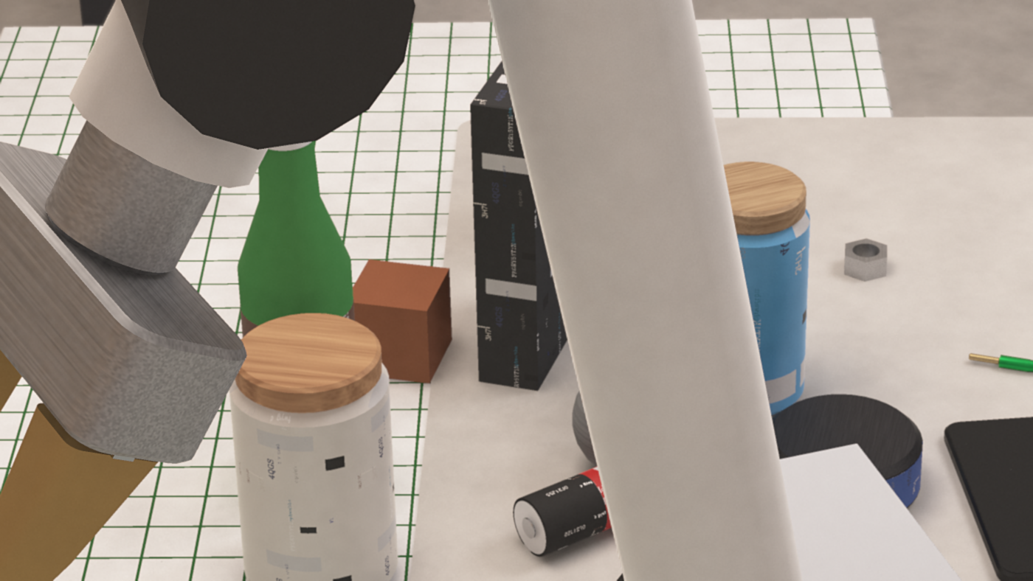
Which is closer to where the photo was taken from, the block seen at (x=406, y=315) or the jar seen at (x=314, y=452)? jar
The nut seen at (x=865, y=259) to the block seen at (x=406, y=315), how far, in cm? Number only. 30
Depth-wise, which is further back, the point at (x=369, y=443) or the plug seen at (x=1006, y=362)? plug seen at (x=1006, y=362)
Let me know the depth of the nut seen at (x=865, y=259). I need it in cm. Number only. 178
